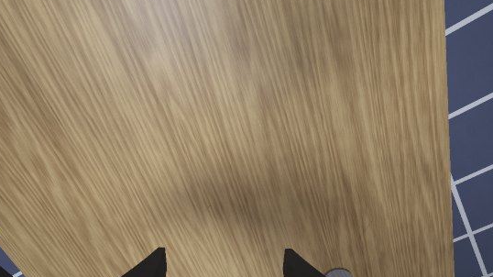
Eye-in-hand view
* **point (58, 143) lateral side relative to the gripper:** Left.
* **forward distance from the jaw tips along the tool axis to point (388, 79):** 5.2 centimeters.
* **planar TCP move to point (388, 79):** 7.5 centimeters to the right; 5.8 centimeters up.
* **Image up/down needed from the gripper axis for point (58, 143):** Up.
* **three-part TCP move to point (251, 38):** 1.1 centimeters to the right; 7.5 centimeters up; 5.2 centimeters forward.
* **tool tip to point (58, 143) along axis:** 5.3 centimeters.
